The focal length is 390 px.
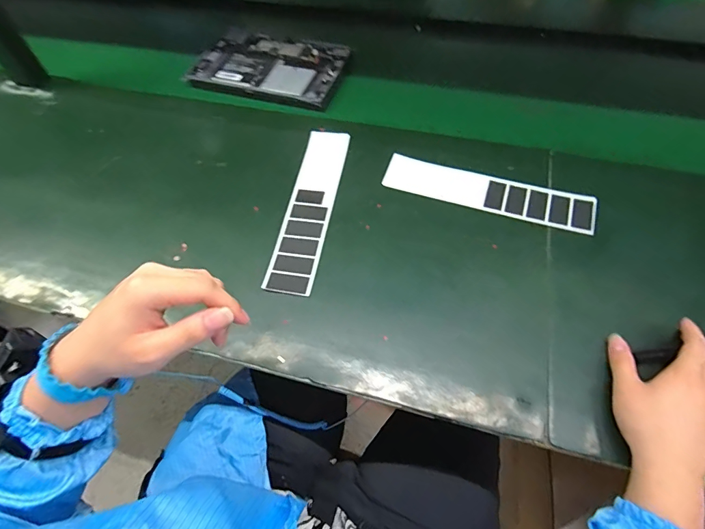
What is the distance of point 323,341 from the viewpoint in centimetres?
43.4

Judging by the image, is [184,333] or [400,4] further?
[400,4]

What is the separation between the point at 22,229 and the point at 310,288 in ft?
1.468

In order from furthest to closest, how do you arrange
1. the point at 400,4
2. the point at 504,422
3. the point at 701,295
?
the point at 400,4
the point at 701,295
the point at 504,422

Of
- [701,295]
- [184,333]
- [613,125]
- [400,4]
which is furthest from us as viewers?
[400,4]

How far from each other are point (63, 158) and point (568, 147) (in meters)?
0.759

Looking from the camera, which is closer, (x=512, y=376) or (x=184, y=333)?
(x=184, y=333)

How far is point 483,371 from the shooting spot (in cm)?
41.3

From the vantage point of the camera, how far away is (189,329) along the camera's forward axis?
10.56 inches

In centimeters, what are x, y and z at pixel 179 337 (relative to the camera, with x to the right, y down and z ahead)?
(-11.7, 5.0, 26.7)

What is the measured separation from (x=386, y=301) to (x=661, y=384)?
0.266 m

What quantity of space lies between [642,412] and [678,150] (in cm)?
40.6

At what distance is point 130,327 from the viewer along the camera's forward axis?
26.1 centimetres

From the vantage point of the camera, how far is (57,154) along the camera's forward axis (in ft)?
2.025

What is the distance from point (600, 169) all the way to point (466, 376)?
35.7 cm

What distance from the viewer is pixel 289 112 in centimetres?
63.7

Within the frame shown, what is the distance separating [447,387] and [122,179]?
0.539 m

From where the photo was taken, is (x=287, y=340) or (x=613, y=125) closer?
(x=287, y=340)

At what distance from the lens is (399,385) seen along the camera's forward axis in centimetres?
40.4

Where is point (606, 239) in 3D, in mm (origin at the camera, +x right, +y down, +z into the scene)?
(305, -30, 474)

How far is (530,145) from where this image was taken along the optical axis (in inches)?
22.52

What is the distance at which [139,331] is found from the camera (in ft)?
0.868

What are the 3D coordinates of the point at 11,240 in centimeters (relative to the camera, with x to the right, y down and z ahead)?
(-48.4, -3.4, 56.0)
